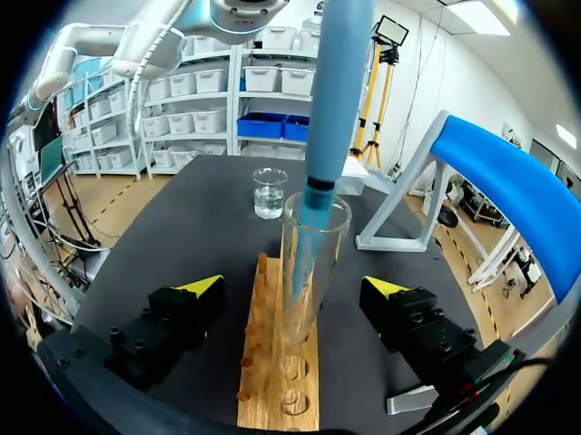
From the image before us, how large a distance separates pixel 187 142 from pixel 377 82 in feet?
7.698

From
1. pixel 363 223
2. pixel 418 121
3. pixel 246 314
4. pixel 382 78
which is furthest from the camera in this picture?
pixel 418 121

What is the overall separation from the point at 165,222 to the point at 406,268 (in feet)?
1.569

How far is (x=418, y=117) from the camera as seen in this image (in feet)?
6.227

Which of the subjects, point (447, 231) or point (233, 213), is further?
point (447, 231)

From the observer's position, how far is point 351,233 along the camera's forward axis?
367 mm

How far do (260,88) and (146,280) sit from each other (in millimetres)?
1647

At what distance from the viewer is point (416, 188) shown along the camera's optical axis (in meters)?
2.395

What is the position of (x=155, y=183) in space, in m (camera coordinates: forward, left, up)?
(1.825, 1.647, 0.334)

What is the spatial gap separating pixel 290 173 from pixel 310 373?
507mm

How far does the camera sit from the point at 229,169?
1.771 feet

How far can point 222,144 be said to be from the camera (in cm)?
196.3

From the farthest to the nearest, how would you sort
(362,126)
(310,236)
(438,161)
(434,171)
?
(434,171), (362,126), (438,161), (310,236)

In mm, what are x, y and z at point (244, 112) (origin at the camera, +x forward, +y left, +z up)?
(1843, 542, 1077)

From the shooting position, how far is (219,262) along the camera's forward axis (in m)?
0.277

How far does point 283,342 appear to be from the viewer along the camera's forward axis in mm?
124

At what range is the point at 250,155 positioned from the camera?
1892 millimetres

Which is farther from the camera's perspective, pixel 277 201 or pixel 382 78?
pixel 382 78

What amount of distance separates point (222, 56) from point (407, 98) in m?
2.121

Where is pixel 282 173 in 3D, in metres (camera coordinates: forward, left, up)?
(0.362, 0.022, 0.073)

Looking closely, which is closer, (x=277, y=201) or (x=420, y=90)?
(x=277, y=201)

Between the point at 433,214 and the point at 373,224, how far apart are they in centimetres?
12.4

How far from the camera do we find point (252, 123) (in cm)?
154.6
